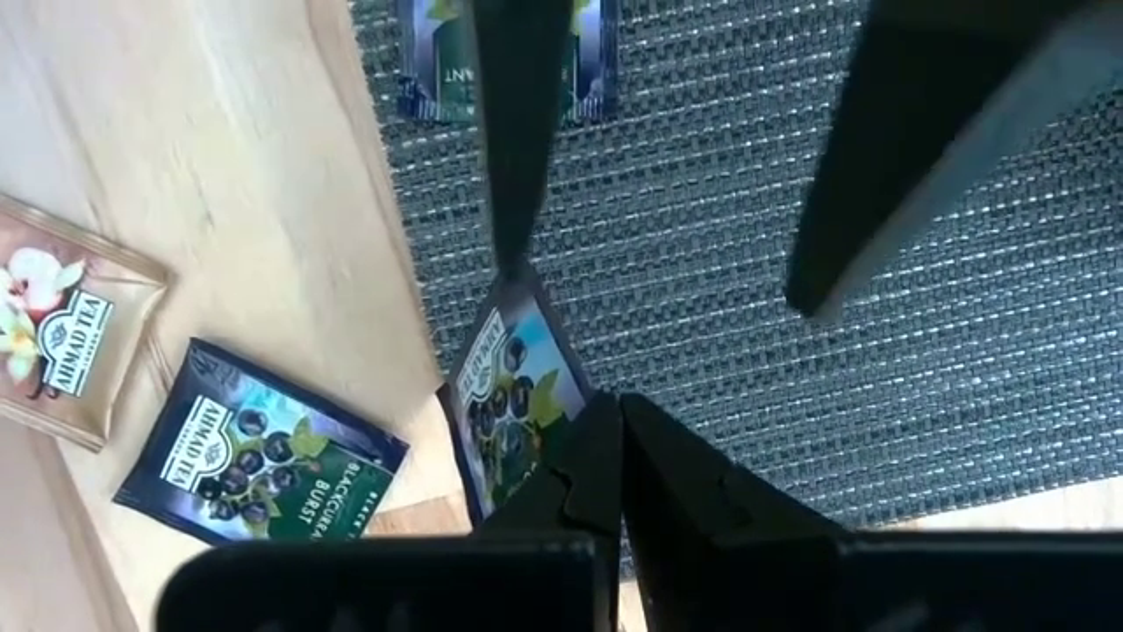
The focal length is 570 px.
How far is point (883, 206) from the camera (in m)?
0.093
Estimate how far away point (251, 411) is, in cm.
18.2
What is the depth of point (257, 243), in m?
0.177
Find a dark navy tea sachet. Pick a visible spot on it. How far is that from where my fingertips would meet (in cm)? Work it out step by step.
Where the fingertips would meet: pixel (625, 414), depth ≈ 10.9 cm
Dark navy tea sachet: pixel (264, 466), depth ≈ 18.4 cm
Ahead = object depth − fingertip depth = 18.4 − 10.9 = 7.5 cm
Right of the fingertips ≈ -11.0 cm
Down from the fingertips ≈ 3.0 cm
Straight-line distance = √(ahead² + right² + down²) = √(7.5² + (-11.0)² + 3.0²) = 13.6 cm
